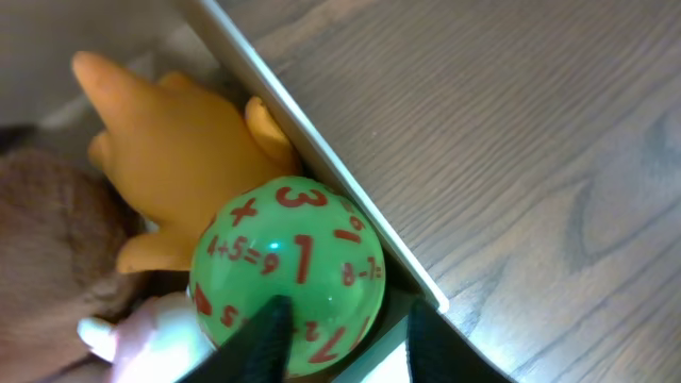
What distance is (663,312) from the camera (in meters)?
0.23

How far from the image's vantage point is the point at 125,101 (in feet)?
0.44

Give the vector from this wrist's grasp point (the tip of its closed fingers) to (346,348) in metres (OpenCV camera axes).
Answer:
(0.002, 0.010, 0.001)

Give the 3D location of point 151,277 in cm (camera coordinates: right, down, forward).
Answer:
(-9.2, 4.1, 16.5)

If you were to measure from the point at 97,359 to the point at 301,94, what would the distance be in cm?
16.8

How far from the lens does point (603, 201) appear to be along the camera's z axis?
0.753 ft

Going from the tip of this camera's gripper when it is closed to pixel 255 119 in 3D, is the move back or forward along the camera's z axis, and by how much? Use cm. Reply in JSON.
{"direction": "forward", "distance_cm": 4.8}

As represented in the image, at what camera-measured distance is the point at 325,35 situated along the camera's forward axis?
0.21m

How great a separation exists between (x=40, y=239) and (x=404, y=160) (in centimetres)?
17.7

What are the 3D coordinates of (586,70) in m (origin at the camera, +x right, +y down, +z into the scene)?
(0.168, -0.083, 0.235)

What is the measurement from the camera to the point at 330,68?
0.21 m

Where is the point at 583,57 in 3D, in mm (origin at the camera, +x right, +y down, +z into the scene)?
(166, -92, 236)

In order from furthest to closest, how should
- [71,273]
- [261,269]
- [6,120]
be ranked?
[6,120], [71,273], [261,269]

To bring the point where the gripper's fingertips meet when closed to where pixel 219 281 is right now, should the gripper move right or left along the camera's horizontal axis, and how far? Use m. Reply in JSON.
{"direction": "left", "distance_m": 0.032}

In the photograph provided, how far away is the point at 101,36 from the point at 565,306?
31.6 cm

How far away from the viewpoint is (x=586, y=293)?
22.3 centimetres

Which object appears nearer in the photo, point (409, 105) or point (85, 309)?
point (85, 309)

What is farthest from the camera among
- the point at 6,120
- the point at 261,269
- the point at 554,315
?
the point at 554,315

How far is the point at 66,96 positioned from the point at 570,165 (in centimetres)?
30.8

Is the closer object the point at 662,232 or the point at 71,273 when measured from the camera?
the point at 71,273

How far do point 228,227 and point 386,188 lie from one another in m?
0.13

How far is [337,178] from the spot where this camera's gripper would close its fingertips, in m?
0.04

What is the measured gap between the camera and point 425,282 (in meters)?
0.10

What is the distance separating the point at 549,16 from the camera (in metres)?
0.23

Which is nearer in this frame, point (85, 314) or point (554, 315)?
point (85, 314)

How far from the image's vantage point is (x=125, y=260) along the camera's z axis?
135mm

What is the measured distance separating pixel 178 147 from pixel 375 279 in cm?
9.5
